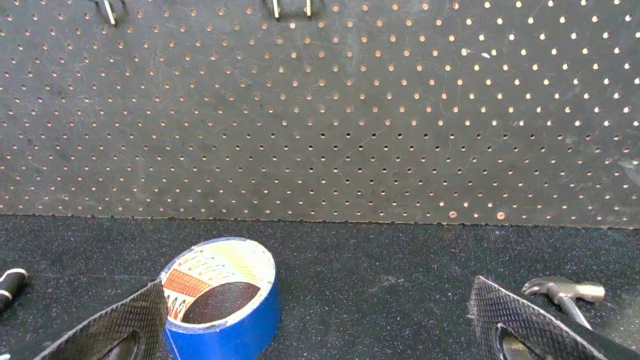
(1) To push the hammer seen at (556, 286) toward the tape roll seen at (218, 279), which side of the hammer seen at (556, 286) does my hand go on, left or right, from the camera's view?
Solution: right
(2) Suppose a check flags an error unless the tape roll seen at (218, 279) sits left of the gripper from the camera's view. Would the check pass?
Solution: yes
